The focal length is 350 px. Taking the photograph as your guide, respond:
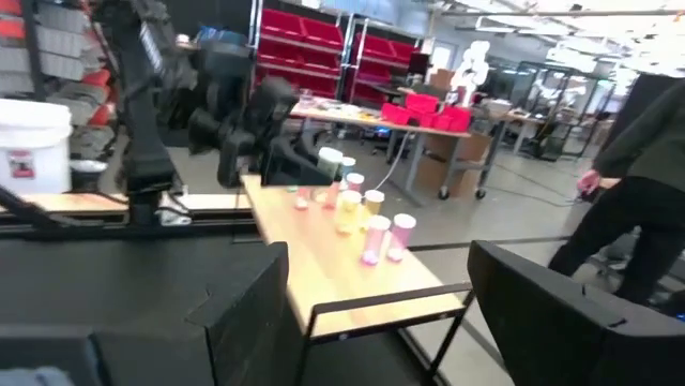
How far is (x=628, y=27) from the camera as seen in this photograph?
4772mm

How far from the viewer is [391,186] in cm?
370.1

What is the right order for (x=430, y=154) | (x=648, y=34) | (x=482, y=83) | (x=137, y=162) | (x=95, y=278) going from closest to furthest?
(x=95, y=278) → (x=137, y=162) → (x=482, y=83) → (x=430, y=154) → (x=648, y=34)

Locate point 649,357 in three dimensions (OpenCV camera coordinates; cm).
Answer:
(4.4, 2.4, 5.0)

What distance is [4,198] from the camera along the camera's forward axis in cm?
53.8

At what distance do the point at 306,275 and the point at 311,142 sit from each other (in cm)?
17.6

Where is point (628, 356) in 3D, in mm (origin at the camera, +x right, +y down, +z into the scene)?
(44, 25, 53)

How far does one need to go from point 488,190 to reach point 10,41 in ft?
14.55

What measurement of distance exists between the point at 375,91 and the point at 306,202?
4529mm

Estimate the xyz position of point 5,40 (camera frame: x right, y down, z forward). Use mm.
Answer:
(-1884, -859, 1913)

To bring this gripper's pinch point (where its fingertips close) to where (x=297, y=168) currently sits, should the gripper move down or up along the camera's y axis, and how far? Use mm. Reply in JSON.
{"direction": "up", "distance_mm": 48}

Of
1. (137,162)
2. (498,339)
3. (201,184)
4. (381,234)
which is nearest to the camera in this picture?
(498,339)

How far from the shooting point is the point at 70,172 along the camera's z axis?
2099 millimetres

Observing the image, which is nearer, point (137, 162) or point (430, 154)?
point (137, 162)

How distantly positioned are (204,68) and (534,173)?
593.9 centimetres

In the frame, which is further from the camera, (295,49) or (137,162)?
(295,49)

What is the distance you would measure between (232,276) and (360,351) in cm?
47.5

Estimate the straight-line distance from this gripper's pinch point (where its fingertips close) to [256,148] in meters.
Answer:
0.30

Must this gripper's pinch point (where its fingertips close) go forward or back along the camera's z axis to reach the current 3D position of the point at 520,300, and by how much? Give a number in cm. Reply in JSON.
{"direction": "back", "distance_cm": 3.0}

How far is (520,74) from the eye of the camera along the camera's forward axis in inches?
208.18

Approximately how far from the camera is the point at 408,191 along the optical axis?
11.413ft

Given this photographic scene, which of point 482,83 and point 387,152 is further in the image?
point 387,152

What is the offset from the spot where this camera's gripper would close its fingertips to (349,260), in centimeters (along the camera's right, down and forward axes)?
(-0.4, 6.7, 34.3)

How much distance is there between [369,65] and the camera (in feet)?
15.44

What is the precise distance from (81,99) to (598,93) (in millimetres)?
6450

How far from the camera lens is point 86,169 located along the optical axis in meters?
2.29

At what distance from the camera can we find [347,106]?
3064 mm
